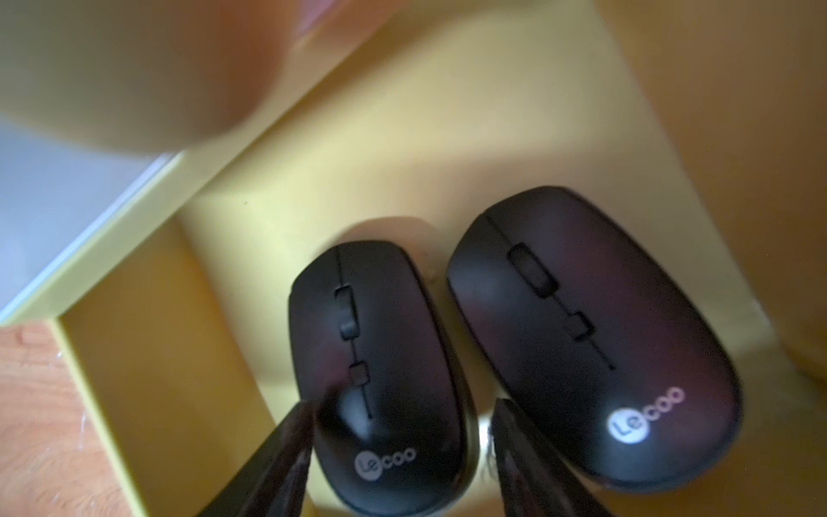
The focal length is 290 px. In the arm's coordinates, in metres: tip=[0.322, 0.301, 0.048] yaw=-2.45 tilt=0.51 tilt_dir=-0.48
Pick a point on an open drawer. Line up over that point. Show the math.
Open drawer: at (403, 133)
Where the gripper would land: (407, 418)
Gap right in the image ≈ -0.007 m
Gap up in the image ≈ 0.098 m
Image right, in the arm's axes = (cos(yaw), sin(yaw)) = (cos(-2.45), sin(-2.45)) = (-0.770, -0.638)
Image up, in the arm's axes = (-sin(yaw), cos(yaw)) = (0.638, -0.770)
Move = gap right * image right + gap up * image up = -0.007 * (-0.770, -0.638) + 0.098 * (0.638, -0.770) = (0.068, -0.071) m
Goal = tip + move = (0.322, 0.301) + (0.068, -0.071) = (0.390, 0.230) m
Distance to move = sqrt(0.068^2 + (-0.071)^2) = 0.098 m
Lined up before moving (within 0.02 m)? 0.098 >= 0.02, so no
